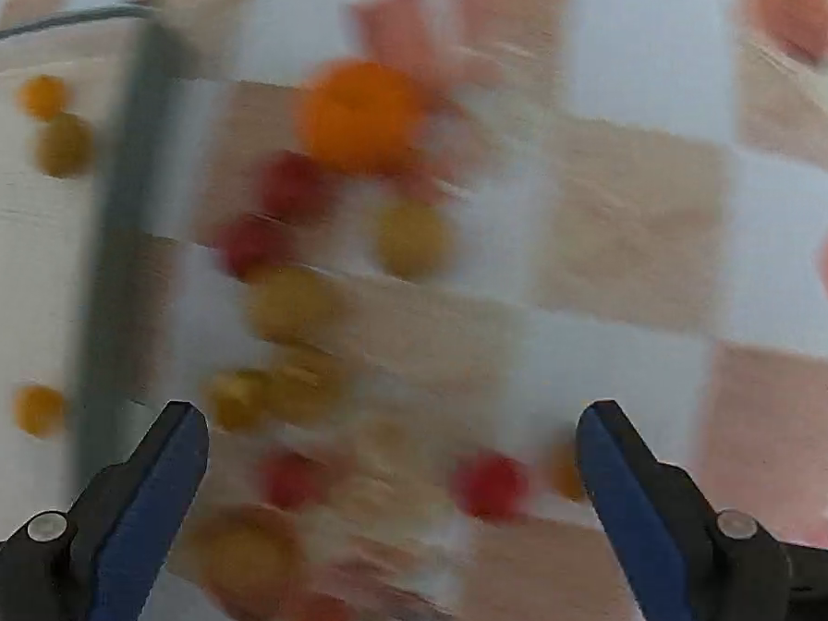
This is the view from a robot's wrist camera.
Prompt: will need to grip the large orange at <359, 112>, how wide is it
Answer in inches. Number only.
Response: 1.5

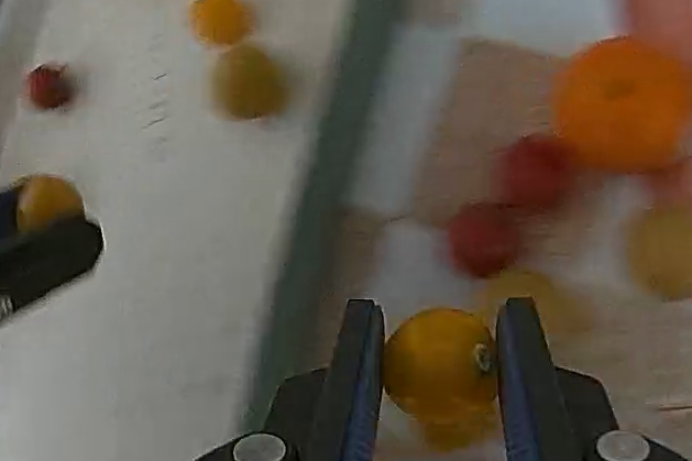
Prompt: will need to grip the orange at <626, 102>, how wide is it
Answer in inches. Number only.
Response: 1.5

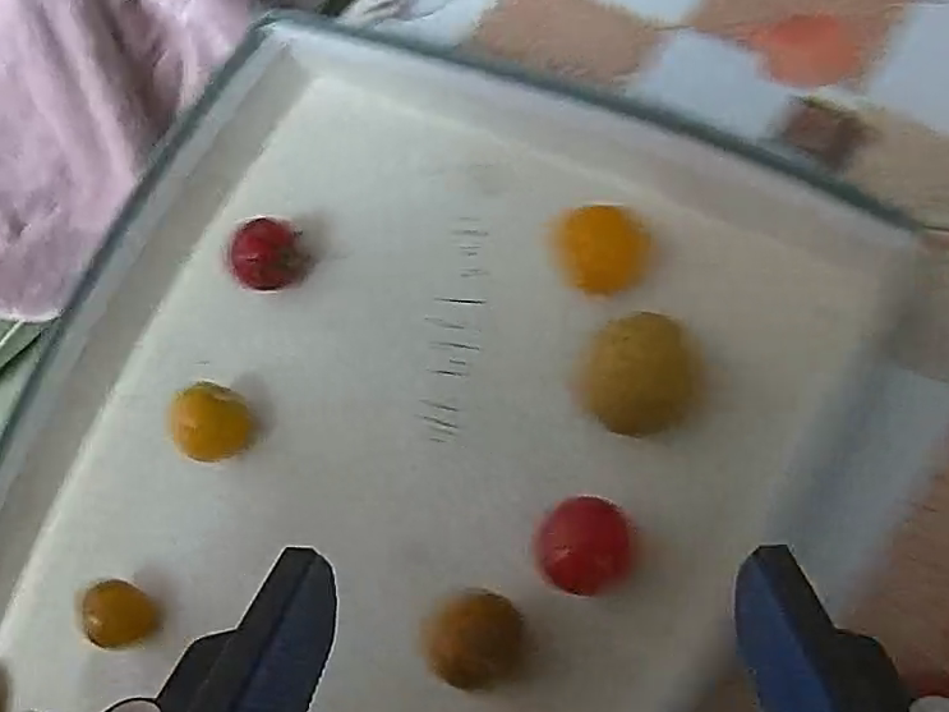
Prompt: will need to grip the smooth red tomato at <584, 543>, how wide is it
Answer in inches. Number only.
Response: 0.8

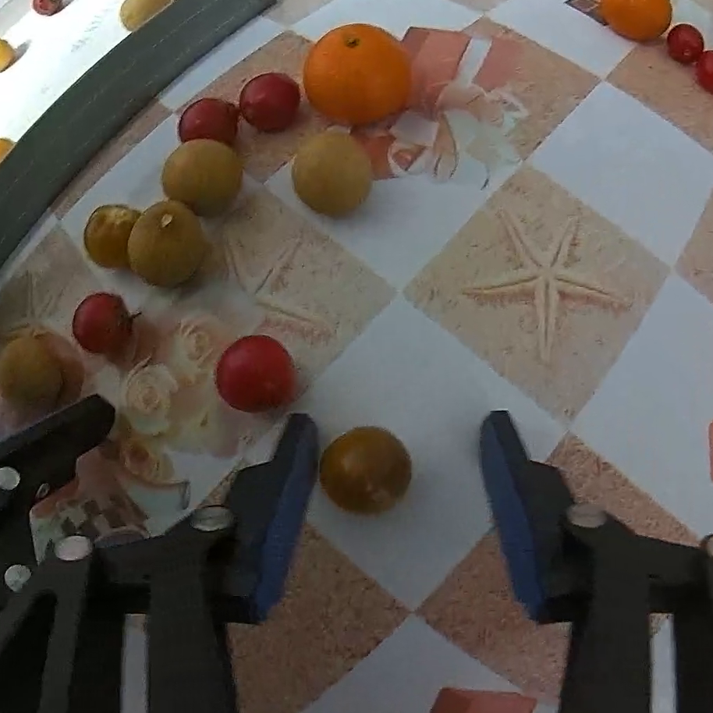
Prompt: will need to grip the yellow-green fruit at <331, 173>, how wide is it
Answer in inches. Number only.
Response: 1.0

